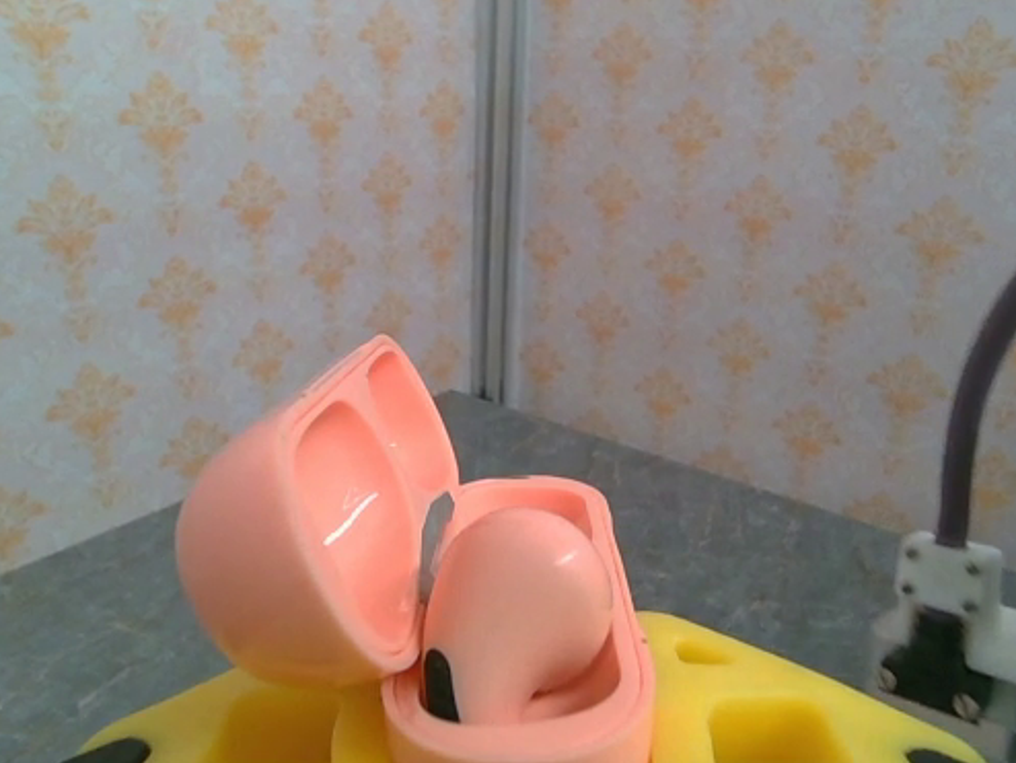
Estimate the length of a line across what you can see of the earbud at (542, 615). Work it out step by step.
Actual span ≈ 1.5 cm
Endpoints: (426, 615), (611, 615)
Apparent span = 611 − 426 = 185 px
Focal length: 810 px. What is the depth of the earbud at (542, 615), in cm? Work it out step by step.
Distance from the camera = focal length × actual span / apparent span = 810 × 1.5 / 185 = 6.6 cm
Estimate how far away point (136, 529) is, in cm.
58.0
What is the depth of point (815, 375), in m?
0.689
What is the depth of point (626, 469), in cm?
69.9
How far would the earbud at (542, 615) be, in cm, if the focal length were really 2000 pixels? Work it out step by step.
Distance from the camera = focal length × actual span / apparent span = 2000 × 1.5 / 185 = 16.2 cm
